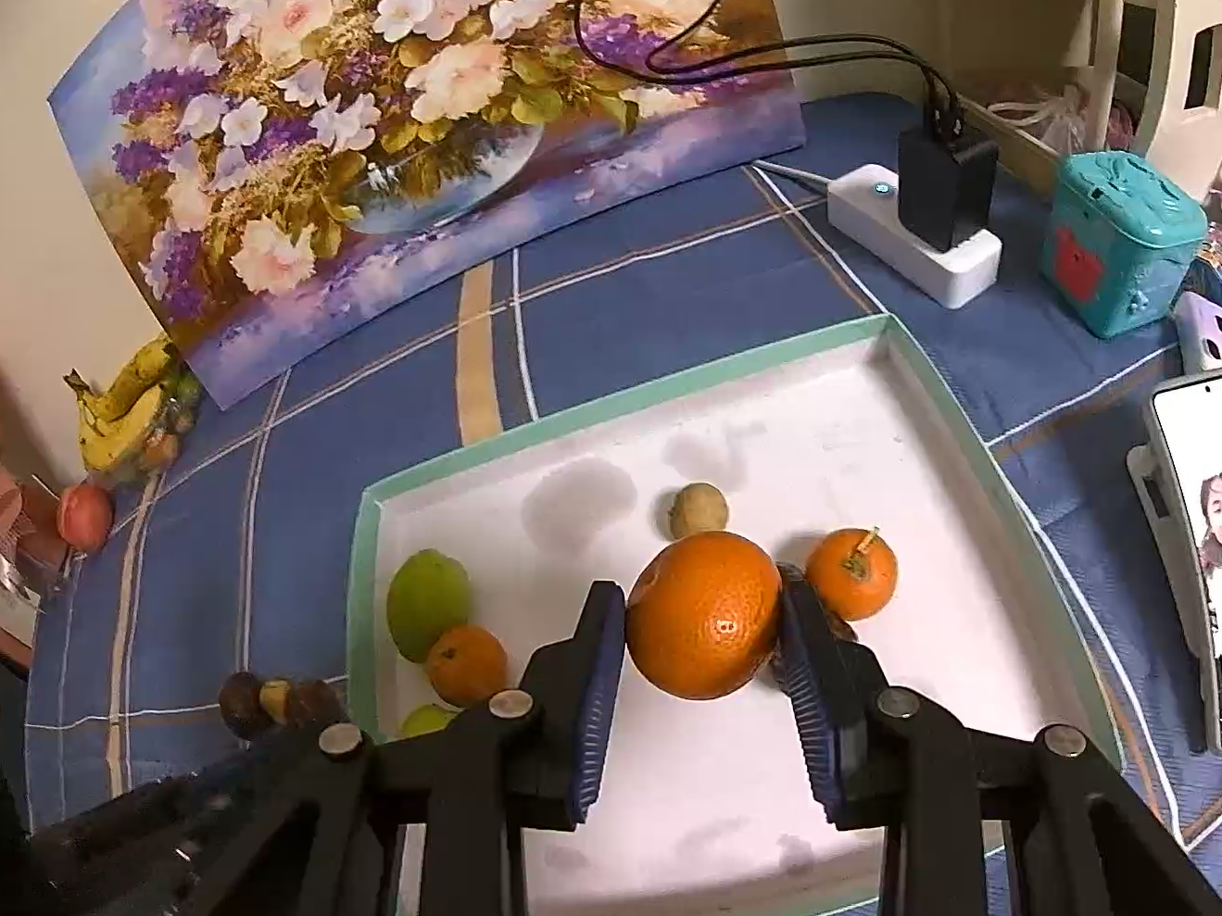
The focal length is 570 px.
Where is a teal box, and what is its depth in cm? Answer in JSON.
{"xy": [1123, 239], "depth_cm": 21.1}
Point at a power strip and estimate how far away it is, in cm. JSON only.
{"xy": [865, 197], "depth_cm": 32.2}
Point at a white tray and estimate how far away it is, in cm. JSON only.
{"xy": [706, 836], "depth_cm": 18.0}
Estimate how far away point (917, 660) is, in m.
0.201
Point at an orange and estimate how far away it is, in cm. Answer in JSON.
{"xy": [700, 610], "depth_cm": 11.3}
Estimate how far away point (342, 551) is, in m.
0.287
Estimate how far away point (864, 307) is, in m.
0.308
